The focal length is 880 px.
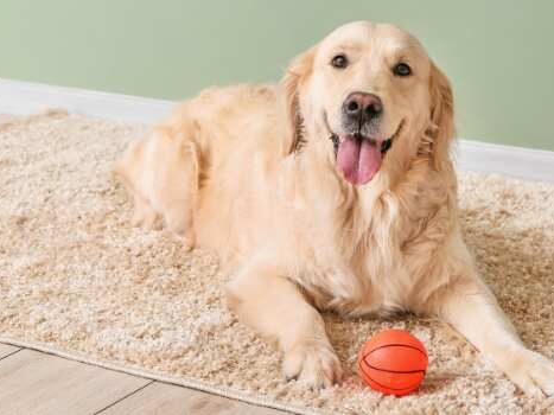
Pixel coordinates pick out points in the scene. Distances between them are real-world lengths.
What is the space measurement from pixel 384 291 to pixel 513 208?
130 cm

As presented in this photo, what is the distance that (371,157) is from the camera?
2.26 m

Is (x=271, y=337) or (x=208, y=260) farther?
(x=208, y=260)

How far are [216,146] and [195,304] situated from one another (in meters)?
0.82

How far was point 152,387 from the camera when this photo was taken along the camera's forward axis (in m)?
2.05

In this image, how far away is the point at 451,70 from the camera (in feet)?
12.7

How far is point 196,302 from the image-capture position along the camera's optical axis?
2.53 metres

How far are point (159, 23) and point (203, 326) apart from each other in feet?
9.04

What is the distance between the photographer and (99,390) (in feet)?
6.66

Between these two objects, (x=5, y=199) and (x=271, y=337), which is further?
(x=5, y=199)

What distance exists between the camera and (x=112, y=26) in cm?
491

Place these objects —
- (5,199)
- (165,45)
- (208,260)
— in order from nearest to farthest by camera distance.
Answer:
(208,260)
(5,199)
(165,45)

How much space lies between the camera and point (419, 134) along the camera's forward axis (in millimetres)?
2342

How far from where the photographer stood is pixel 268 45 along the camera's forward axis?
4375mm

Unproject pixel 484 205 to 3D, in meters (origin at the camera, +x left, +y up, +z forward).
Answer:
(-0.83, 0.01, 3.51)

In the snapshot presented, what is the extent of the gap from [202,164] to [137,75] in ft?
6.15

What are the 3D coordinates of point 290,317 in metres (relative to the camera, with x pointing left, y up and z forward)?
(-0.03, -0.28, 2.25)

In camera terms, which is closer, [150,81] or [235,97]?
[235,97]

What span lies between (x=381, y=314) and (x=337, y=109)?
0.59 metres

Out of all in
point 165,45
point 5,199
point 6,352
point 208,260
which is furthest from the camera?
point 165,45

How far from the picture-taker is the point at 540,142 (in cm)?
383

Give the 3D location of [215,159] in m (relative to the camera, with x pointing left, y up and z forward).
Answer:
(0.22, 0.17, 3.15)

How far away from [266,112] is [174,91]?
185 centimetres
